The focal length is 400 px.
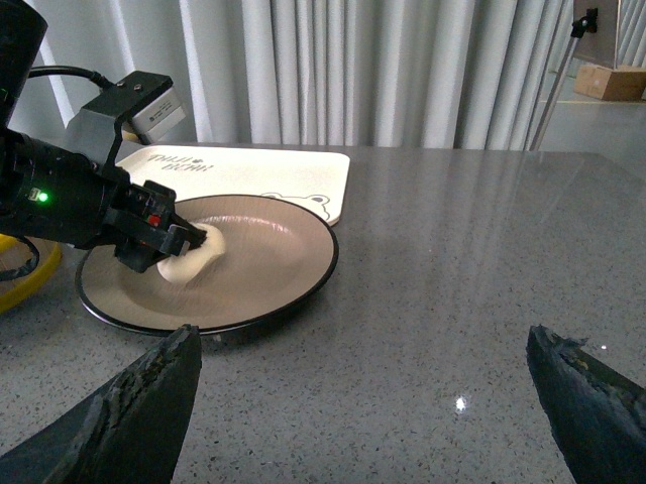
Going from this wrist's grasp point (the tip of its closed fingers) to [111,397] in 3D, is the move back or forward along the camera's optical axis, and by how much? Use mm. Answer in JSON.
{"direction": "back", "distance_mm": 30}

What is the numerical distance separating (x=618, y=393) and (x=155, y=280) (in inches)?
14.02

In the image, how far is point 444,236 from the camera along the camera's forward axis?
0.479 m

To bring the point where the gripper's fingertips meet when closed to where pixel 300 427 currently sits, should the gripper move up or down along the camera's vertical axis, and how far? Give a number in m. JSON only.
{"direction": "down", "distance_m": 0.094}

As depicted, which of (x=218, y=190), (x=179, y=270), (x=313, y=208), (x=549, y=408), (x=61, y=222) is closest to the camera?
(x=549, y=408)

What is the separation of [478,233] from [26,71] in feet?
1.469

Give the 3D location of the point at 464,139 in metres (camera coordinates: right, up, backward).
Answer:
(0.277, 0.211, -0.785)

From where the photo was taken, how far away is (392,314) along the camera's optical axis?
357 millimetres

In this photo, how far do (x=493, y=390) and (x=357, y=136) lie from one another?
59.7cm

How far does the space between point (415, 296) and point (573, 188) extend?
15.75 inches

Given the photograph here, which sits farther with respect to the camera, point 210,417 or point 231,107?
point 231,107

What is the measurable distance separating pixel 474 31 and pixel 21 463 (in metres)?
0.803

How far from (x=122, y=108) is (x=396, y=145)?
1.953 ft

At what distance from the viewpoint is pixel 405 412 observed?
26.9cm

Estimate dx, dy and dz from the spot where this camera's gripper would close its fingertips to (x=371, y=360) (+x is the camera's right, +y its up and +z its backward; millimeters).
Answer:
(30, -65, -209)

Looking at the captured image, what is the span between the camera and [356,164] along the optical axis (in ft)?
2.268

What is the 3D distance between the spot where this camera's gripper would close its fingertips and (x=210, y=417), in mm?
206

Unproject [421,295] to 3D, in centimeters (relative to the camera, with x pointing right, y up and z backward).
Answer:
(9.2, -4.6, -37.9)

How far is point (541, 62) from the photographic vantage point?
681 millimetres

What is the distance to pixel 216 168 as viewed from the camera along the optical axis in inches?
26.34

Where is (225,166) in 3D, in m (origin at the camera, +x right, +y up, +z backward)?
(-0.164, 0.134, -0.673)

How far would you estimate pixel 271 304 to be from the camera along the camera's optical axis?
1.012 feet

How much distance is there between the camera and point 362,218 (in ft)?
1.700

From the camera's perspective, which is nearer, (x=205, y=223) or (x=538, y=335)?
(x=538, y=335)

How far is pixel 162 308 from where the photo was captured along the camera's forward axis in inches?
12.90

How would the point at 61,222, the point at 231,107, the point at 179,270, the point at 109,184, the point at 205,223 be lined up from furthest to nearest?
the point at 231,107 > the point at 205,223 > the point at 179,270 > the point at 109,184 > the point at 61,222

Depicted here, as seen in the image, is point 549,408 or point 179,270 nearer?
point 549,408
